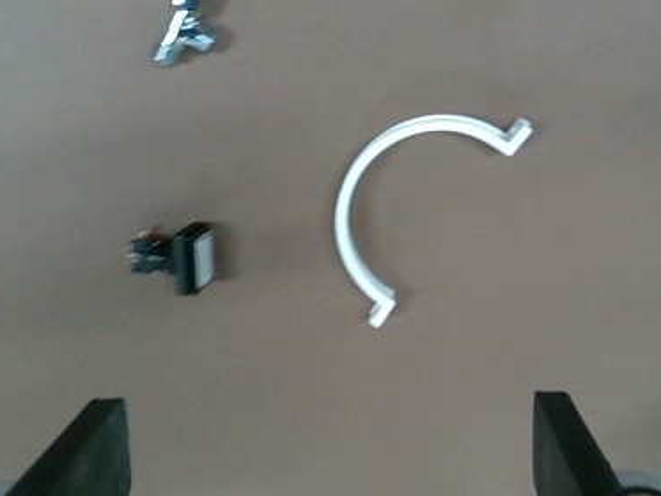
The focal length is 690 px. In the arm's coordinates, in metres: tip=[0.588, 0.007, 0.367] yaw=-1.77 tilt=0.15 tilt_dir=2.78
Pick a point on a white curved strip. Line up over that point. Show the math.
White curved strip: pixel (504, 140)
Spot straight below the gripper: (375, 115)
Error right in the picture ≈ 0.097 m
Error up in the picture ≈ -0.018 m
Picture right, in the arm's axes = (cos(yaw), sin(yaw)) = (cos(-1.77), sin(-1.77)) = (-0.198, -0.980)
Picture up, in the arm's axes = (-sin(yaw), cos(yaw)) = (0.980, -0.198)
Move = error right × picture right + error up × picture up = 0.097 × (-0.198, -0.980) + (-0.018) × (0.980, -0.198) = (-0.037, -0.091) m
Goal = tip + move = (0.588, 0.007) + (-0.037, -0.091) = (0.551, -0.084) m
Distance to move = √((-0.037)² + (-0.091)²) = 0.098 m
Lined up already (within 0.02 m)? 0.098 ≥ 0.02, so no
